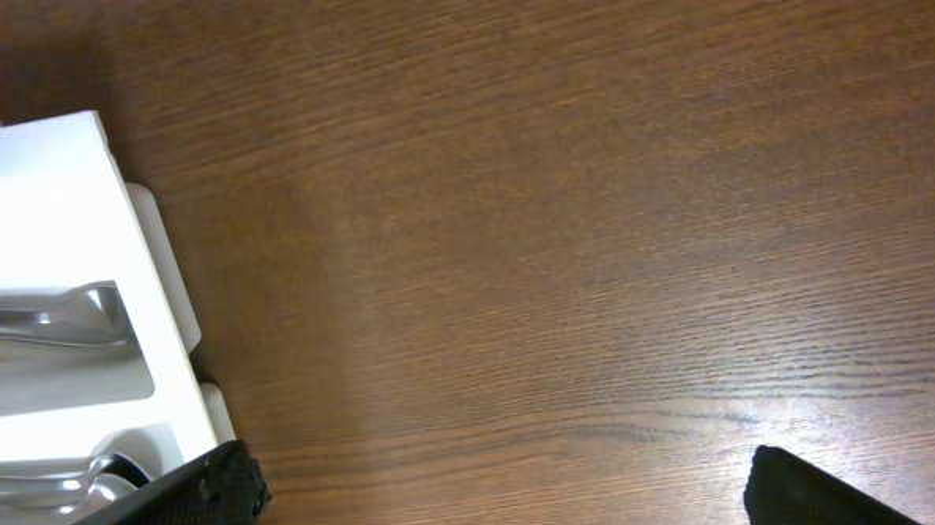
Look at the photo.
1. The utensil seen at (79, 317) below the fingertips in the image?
Nope.
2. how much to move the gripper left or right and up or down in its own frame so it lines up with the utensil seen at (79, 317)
Left: 8.5 in, down: 2.1 in.
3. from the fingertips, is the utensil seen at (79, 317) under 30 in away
Yep.
